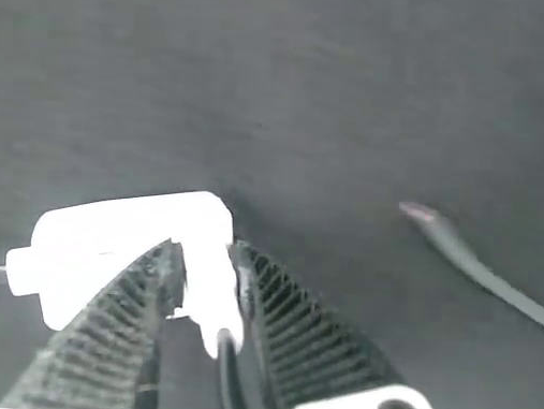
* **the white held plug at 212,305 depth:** 119 mm
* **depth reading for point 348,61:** 122 mm
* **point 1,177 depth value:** 126 mm
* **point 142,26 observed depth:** 116 mm
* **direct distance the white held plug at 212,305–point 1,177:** 66 mm
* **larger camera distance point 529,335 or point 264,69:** point 529,335
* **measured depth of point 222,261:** 123 mm
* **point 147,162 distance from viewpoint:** 127 mm
